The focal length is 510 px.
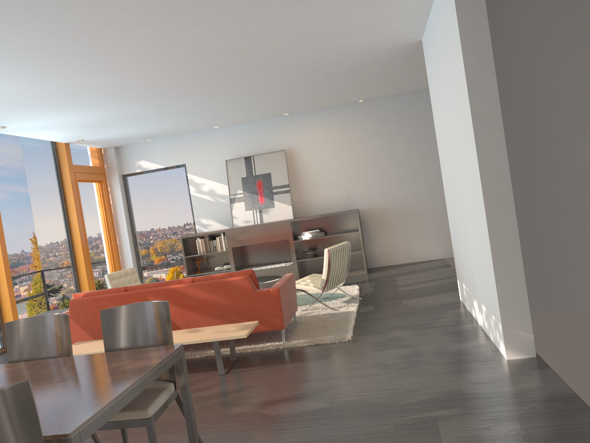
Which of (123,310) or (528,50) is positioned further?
(528,50)

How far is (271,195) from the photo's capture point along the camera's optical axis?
32.0 ft

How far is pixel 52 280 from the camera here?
28.0 ft

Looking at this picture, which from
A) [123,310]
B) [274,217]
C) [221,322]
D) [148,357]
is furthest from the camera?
[274,217]

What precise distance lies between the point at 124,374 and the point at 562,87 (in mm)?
4476

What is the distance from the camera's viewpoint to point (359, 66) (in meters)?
6.90

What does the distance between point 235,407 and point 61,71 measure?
375cm

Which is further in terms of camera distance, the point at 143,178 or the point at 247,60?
the point at 143,178

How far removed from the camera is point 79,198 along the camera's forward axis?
9.34 m

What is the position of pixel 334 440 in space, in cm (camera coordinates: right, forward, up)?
(24, 309, -135)

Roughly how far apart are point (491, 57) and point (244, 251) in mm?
6392

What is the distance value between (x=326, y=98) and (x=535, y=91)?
441 centimetres

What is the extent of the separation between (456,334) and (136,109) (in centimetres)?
532

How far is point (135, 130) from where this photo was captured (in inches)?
355

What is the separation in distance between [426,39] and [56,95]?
435cm

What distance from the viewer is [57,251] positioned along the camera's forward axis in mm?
8781

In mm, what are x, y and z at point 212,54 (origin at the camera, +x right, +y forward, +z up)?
(-872, 5424, 1724)

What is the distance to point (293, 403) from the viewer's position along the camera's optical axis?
3.77 metres

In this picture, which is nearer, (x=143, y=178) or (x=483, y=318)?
(x=483, y=318)

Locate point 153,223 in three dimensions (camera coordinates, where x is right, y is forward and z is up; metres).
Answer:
(-2.92, 10.54, -0.13)

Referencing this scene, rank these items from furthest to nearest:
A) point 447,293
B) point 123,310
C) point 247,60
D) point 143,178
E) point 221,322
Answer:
1. point 143,178
2. point 447,293
3. point 247,60
4. point 221,322
5. point 123,310

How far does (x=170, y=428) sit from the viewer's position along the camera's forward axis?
3655 millimetres

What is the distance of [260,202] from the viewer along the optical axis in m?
9.78
